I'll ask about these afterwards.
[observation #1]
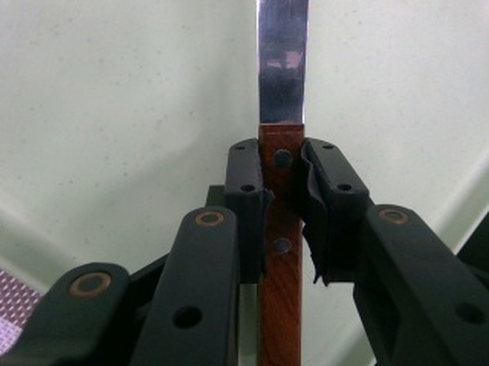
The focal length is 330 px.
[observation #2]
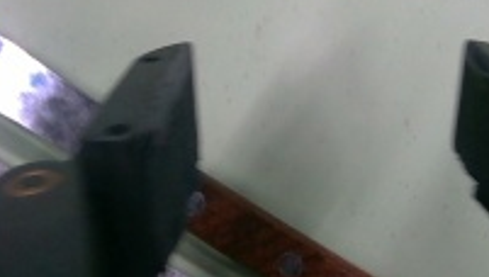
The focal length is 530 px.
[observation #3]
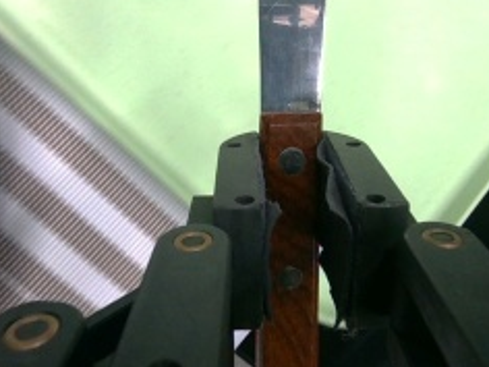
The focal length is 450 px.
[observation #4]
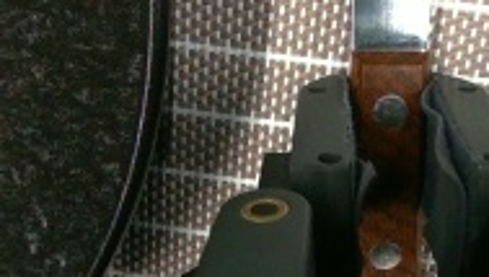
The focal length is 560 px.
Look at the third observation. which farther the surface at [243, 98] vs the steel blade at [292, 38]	the surface at [243, 98]
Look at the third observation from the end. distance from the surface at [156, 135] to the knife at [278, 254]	6.0 cm
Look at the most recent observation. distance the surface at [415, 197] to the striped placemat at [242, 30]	4.2 cm
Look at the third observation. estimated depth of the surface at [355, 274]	7.8 cm
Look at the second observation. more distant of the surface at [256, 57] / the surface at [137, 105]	the surface at [256, 57]
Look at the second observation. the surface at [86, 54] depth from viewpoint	13.1 cm
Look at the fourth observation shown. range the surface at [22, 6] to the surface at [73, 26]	1.1 cm
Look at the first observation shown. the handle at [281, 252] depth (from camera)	10.1 cm
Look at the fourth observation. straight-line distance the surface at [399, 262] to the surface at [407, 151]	2.1 cm
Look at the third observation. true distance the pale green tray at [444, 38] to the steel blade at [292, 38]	15.5 cm
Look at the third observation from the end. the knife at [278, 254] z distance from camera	12.7 cm
